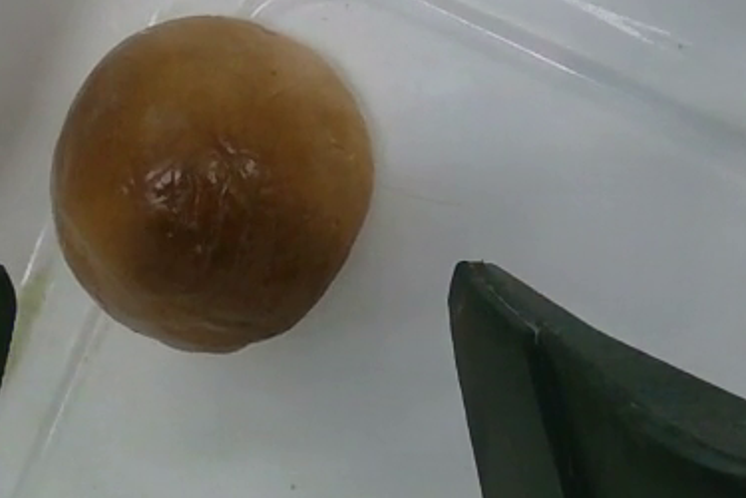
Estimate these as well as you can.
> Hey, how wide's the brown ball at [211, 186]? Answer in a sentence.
Side to side, the width of the brown ball at [211, 186] is about 0.069 m.
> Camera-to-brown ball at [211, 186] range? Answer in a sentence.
The brown ball at [211, 186] is at a depth of 0.175 m.
